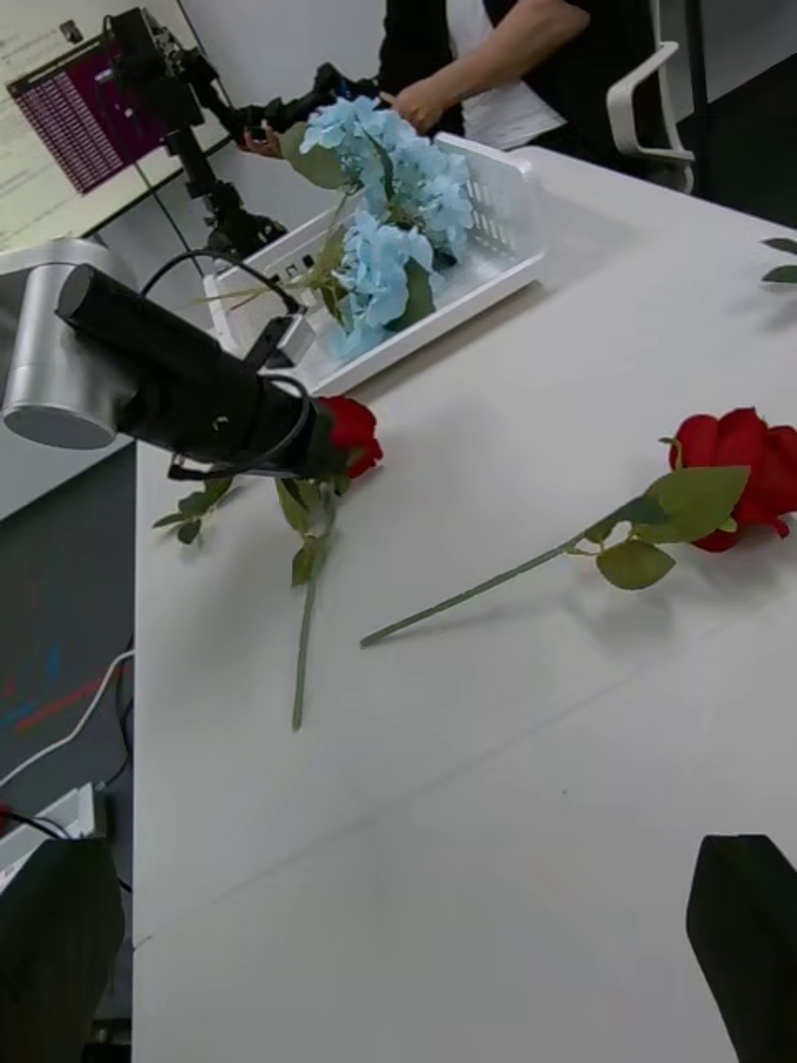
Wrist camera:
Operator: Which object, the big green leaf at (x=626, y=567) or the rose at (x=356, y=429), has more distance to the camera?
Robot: rose
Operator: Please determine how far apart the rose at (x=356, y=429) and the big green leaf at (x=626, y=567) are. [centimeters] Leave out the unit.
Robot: 29.6
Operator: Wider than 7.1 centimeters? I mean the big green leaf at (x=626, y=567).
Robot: no
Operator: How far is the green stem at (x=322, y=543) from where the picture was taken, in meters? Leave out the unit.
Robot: 0.585
